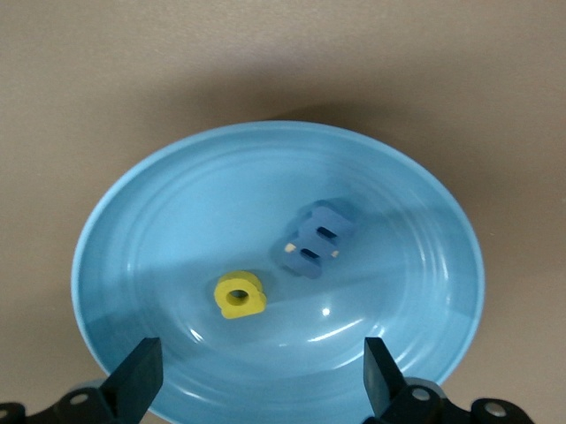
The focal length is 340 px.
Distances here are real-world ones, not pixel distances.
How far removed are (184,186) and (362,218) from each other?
8.6 centimetres

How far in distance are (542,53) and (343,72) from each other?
8.4cm

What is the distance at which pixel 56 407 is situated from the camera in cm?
10.1

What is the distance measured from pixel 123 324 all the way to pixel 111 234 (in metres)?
0.06

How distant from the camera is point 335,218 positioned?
162 mm

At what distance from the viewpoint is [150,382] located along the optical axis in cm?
13.7

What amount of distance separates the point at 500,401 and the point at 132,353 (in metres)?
0.13

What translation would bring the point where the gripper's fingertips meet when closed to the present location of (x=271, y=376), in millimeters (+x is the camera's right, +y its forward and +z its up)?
(2, 46, -37)

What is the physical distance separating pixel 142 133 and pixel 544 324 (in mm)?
250

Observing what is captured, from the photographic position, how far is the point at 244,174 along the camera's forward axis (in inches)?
6.16

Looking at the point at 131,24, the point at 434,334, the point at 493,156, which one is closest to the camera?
the point at 131,24

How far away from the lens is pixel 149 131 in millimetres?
156

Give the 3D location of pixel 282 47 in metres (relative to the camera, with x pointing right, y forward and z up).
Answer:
(-0.001, 0.142, 0.070)

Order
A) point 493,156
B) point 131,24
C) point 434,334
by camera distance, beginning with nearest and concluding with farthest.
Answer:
point 131,24 < point 493,156 < point 434,334

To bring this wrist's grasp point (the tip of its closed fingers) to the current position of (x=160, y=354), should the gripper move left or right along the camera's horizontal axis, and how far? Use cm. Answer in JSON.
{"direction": "left", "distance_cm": 4.5}

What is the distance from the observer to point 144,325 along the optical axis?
0.614 feet

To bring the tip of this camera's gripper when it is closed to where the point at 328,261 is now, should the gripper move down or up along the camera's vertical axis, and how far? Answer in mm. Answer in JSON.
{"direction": "up", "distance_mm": 38}

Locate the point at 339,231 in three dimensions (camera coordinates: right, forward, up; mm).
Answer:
(26, 164, -8)

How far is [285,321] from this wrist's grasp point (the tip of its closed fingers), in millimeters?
32

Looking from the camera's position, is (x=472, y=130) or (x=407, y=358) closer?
(x=472, y=130)

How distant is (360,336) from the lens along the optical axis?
0.649 feet

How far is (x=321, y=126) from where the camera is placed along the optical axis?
5.06 inches

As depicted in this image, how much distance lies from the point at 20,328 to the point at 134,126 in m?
0.15

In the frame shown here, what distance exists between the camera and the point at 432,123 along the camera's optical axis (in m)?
0.15

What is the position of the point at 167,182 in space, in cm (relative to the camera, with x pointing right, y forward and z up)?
(-5.2, 15.2, 1.5)

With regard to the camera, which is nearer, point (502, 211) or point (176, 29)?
point (176, 29)

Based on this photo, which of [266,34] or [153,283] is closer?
[266,34]
